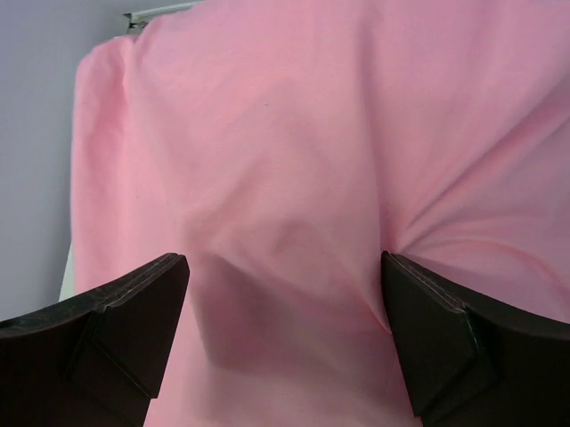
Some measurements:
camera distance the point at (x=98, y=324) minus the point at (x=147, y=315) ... -28mm.
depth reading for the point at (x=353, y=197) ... 140mm.
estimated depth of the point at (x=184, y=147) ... 172mm.
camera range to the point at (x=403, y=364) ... 120mm.
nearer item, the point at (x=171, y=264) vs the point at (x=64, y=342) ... The point at (x=64, y=342).
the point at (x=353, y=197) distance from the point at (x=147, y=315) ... 87mm.
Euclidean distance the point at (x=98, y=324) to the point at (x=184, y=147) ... 111mm.
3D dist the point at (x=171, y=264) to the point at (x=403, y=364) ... 90mm.
